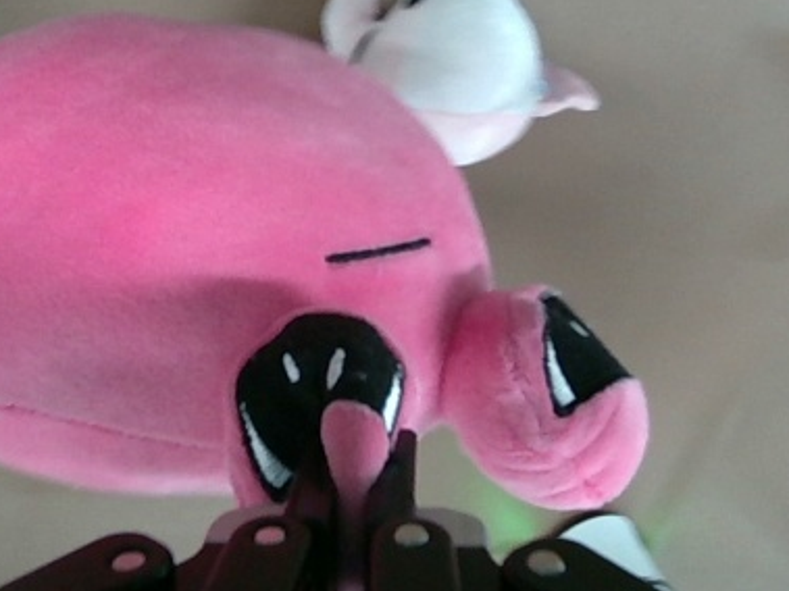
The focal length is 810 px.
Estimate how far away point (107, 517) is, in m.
0.627
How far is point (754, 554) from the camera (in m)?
1.117
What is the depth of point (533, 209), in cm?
67.4
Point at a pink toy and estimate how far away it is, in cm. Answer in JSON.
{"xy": [142, 254], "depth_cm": 17.5}
